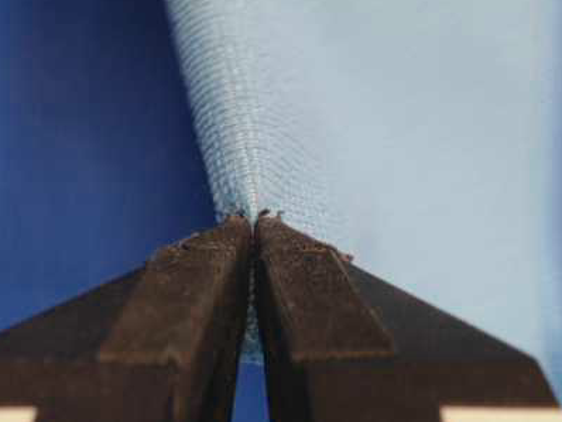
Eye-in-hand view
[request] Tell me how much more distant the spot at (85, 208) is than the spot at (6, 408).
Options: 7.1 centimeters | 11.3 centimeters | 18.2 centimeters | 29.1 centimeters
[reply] 18.2 centimeters
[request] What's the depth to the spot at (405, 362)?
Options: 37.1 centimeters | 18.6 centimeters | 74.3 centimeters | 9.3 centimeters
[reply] 9.3 centimeters
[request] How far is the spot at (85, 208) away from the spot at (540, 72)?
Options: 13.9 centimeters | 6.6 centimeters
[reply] 13.9 centimeters
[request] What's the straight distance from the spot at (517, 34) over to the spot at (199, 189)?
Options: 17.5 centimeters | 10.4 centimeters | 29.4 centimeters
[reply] 10.4 centimeters
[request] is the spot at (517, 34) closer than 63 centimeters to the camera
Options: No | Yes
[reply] Yes
